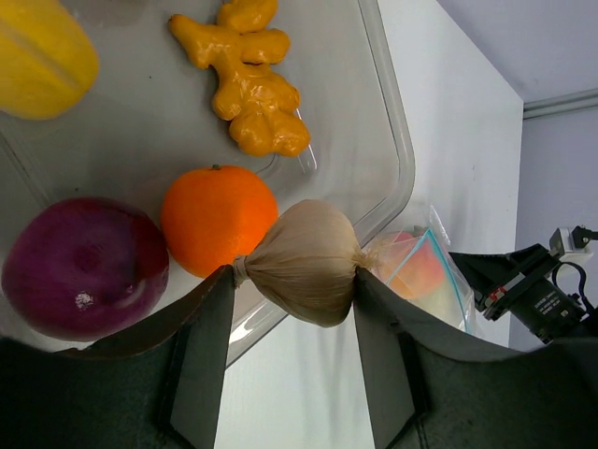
Question: Suppose the purple onion at (85, 267) slid a tiny bit left within the picture. Would its on-screen distance from the beige garlic bulb at (304, 257) grow?
Answer: yes

Question: To bring the purple onion at (85, 267) within the gripper's grasp, should the gripper travel toward the camera image's right side?
Answer: no

